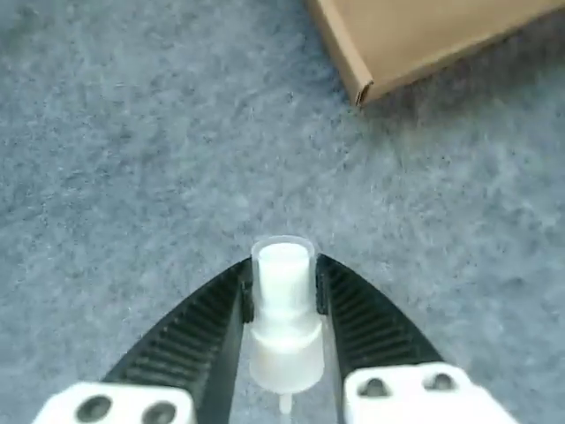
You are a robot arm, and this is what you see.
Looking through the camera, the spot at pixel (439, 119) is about 19.0 cm away.
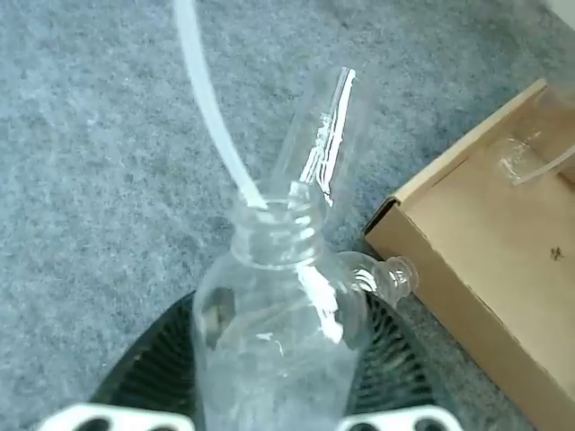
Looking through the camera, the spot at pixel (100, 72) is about 23.2 cm away.
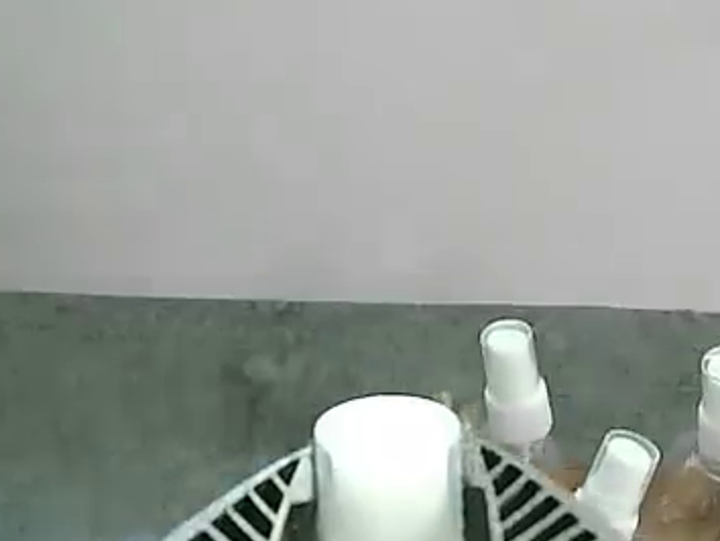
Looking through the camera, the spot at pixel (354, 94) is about 44.7 cm away.
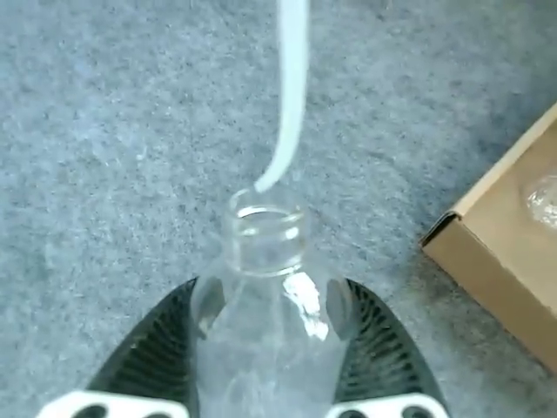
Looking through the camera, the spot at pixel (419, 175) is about 22.0 cm away.
